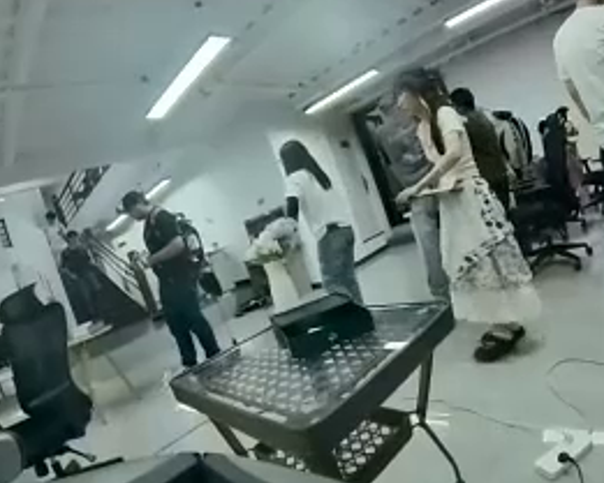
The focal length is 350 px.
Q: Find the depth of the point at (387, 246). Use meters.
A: 6.39 metres.
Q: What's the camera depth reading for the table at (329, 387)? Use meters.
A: 0.70 metres.
